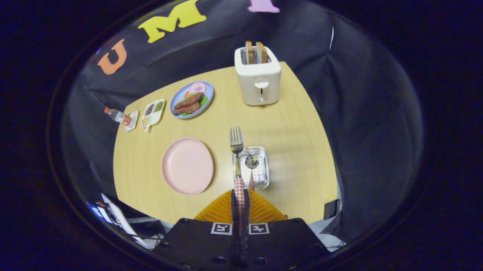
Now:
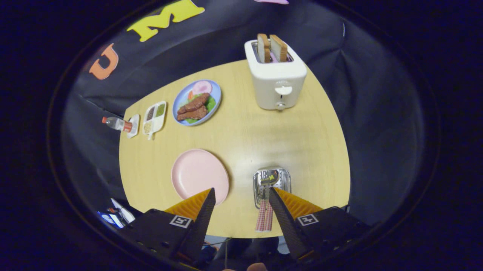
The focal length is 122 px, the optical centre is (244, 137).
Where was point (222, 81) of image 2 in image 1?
[215, 83]
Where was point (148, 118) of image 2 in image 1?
[146, 113]
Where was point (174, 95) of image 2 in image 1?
[173, 94]
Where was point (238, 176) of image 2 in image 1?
[222, 164]
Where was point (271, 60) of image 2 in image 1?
[254, 62]
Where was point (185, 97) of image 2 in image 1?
[182, 95]
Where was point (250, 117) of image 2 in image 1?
[236, 113]
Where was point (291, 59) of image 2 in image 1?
[270, 60]
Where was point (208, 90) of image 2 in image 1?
[203, 90]
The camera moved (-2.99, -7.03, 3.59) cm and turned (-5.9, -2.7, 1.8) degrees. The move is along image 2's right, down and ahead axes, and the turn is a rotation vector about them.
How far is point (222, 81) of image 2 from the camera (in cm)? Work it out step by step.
Same point in image 1: (215, 83)
Lens distortion: too large to triangulate
Depth by eye ≈ 42.4 cm
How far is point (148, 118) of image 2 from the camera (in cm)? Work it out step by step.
Same point in image 1: (146, 113)
Lens distortion: too large to triangulate
Depth by eye ≈ 42.4 cm
